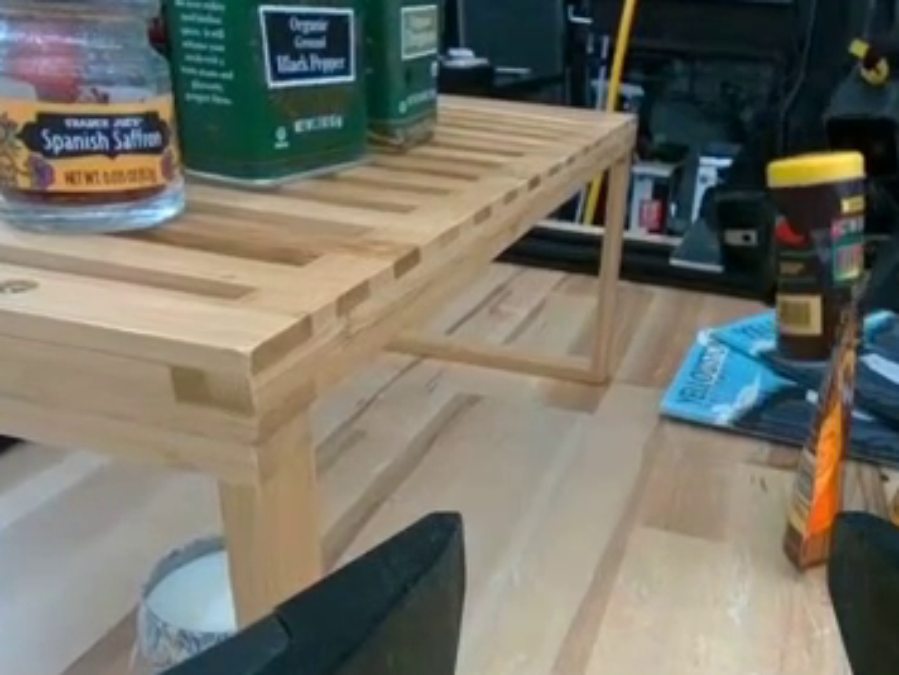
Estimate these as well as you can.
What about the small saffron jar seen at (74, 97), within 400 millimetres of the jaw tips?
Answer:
Yes.
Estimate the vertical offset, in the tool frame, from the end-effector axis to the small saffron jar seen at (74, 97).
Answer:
59 millimetres up.
